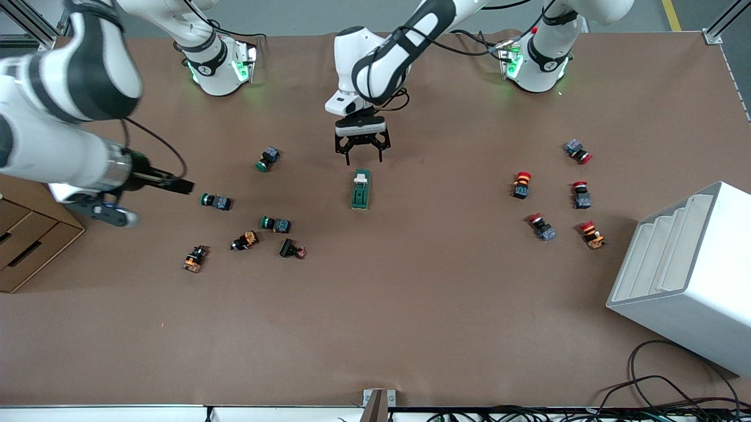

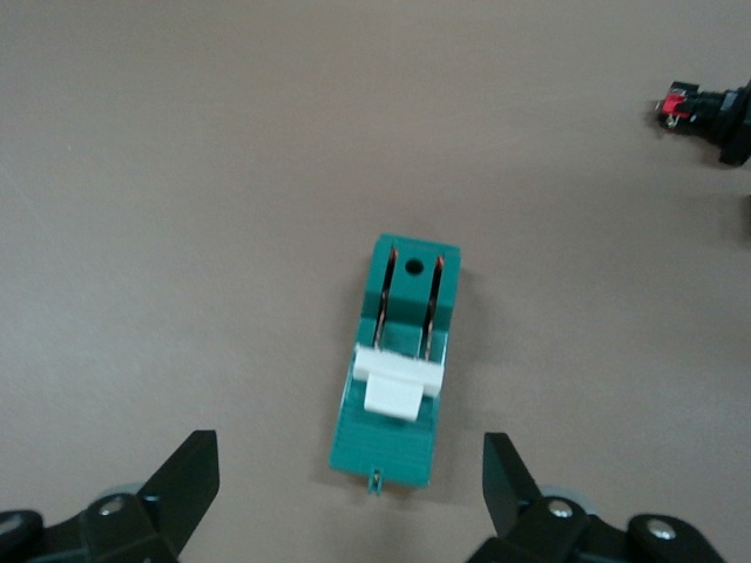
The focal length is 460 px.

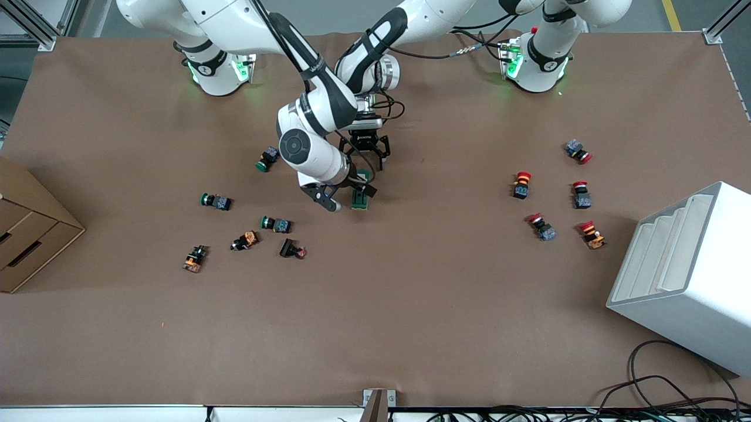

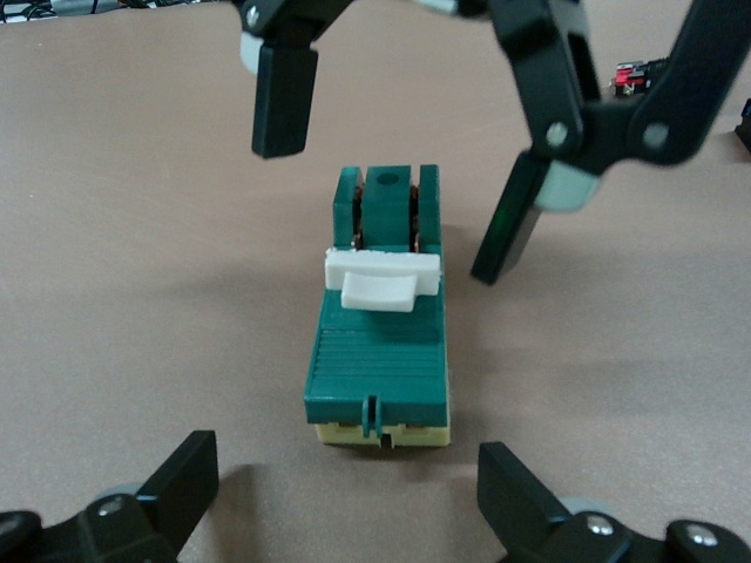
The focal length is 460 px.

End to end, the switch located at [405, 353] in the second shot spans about 11.2 cm.
